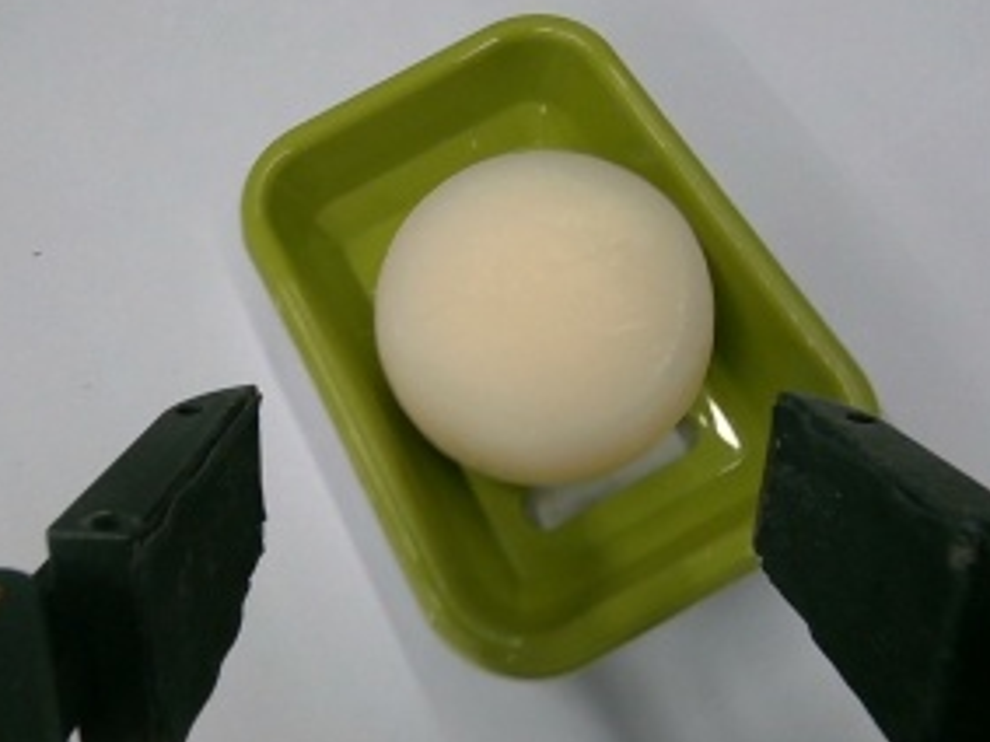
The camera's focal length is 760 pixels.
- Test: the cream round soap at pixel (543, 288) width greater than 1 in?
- yes
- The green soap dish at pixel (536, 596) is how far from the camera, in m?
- 0.155 m
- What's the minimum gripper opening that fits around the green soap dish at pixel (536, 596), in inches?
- 3.6 in
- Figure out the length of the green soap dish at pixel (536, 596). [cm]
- 12.8 cm
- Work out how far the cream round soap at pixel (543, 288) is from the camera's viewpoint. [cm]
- 14.3 cm
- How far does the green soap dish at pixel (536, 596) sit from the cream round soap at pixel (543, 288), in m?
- 0.063 m
